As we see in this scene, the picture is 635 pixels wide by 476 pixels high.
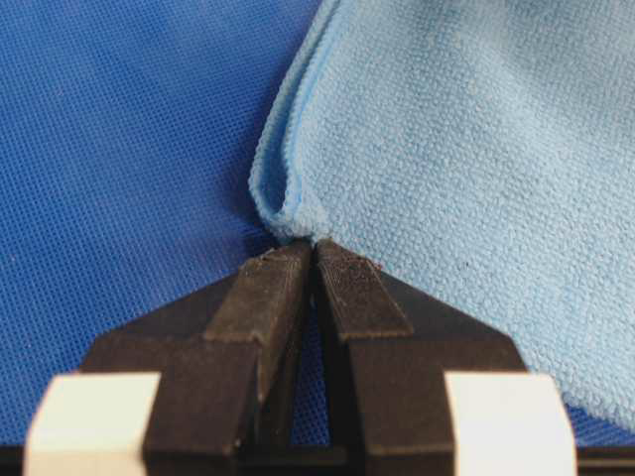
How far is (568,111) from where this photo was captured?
17.0 centimetres

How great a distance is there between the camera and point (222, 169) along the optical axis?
165 millimetres

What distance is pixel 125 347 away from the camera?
8.8cm

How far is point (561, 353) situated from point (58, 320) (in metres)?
0.119

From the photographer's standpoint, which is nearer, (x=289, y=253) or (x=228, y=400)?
(x=228, y=400)

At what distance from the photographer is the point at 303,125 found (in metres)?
0.165

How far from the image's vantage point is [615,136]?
16.7cm

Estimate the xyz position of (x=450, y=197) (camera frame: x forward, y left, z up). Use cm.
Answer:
(15.7, -3.6, 0.9)

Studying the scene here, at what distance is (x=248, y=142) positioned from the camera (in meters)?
0.168

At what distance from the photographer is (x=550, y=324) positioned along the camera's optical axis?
14.9 centimetres

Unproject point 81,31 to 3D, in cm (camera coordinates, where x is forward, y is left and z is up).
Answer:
(17.8, 6.3, 5.7)

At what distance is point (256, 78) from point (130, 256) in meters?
0.059

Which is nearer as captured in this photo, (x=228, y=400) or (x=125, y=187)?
(x=228, y=400)

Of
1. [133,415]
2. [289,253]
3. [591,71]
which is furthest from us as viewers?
[591,71]

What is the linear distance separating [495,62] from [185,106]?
0.085 m

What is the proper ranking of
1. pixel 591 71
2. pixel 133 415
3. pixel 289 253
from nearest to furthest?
1. pixel 133 415
2. pixel 289 253
3. pixel 591 71

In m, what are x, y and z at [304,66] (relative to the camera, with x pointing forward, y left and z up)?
(0.170, 0.001, 0.045)

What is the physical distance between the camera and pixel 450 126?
164mm

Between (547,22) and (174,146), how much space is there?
109mm

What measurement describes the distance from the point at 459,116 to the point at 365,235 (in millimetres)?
42

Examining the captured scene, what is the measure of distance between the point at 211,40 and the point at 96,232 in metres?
0.063

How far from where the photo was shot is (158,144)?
0.551 ft

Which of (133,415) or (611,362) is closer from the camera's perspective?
(133,415)
